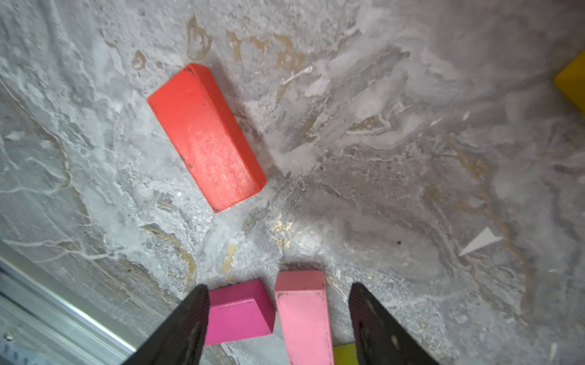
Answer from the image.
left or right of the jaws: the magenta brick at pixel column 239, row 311 Left
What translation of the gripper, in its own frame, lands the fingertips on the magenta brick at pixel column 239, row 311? Left: 2.5 cm, down: 3.4 cm and forward: 1.5 cm
